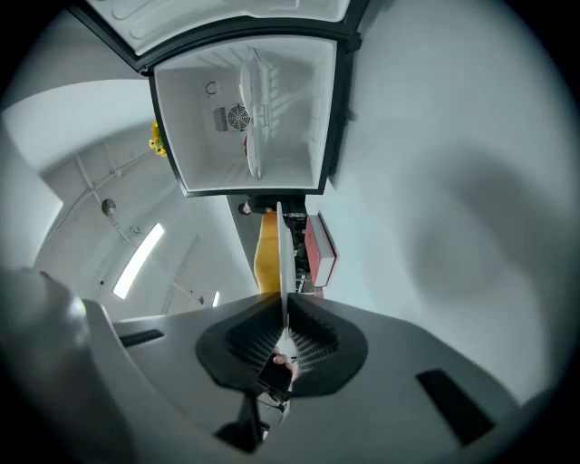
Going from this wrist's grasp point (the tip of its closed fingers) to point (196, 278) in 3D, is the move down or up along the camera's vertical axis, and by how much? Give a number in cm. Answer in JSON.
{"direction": "down", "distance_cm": 134.1}

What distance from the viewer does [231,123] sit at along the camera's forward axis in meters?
0.410

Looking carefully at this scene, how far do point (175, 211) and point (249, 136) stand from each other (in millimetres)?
3376

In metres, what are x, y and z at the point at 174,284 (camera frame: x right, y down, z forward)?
(-2.514, 1.225, 2.370)

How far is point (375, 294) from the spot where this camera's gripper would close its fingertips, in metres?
0.202

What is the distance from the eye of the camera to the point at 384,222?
194 mm

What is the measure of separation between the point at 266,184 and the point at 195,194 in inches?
9.55

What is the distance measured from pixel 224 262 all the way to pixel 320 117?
15.562 feet

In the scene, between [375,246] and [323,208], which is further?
[323,208]

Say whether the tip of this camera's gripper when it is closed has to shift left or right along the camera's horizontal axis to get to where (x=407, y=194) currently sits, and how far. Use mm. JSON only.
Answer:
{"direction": "right", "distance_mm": 162}

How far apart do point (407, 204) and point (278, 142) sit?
0.488m

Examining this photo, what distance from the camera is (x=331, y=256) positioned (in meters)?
0.408

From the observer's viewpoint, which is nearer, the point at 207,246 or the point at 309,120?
the point at 309,120

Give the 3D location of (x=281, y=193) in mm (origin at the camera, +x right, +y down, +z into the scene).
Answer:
(-23, -107, 410)

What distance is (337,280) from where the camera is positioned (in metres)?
0.391

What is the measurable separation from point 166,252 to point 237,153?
3.053 m

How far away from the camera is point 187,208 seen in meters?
2.968

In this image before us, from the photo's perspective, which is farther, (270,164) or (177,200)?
(177,200)

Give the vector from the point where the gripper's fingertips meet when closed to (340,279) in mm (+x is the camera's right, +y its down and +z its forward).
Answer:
(157, 96, 266)

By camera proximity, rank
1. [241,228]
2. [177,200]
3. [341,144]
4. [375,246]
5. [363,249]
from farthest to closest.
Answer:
[241,228]
[177,200]
[341,144]
[363,249]
[375,246]

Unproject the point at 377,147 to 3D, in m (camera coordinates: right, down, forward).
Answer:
(0.152, -0.139, 0.190)

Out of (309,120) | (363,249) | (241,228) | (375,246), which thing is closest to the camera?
(375,246)

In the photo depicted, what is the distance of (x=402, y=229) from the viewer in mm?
155

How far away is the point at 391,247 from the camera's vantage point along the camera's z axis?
17.6 cm

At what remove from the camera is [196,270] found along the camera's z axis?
3.291 m

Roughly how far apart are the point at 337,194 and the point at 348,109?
0.232m

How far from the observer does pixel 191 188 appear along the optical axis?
1.247 ft
